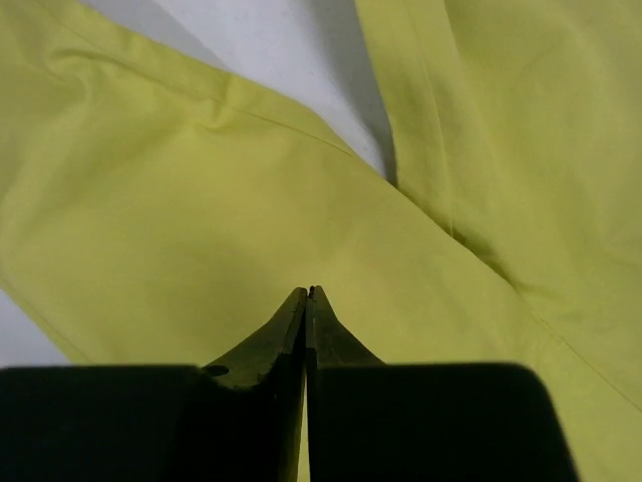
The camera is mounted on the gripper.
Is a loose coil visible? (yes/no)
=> No
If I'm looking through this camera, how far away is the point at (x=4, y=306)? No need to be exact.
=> I'd say 30 cm.
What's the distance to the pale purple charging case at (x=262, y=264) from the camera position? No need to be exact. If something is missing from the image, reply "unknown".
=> unknown
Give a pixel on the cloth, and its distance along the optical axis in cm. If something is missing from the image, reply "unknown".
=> (x=150, y=201), 27 cm
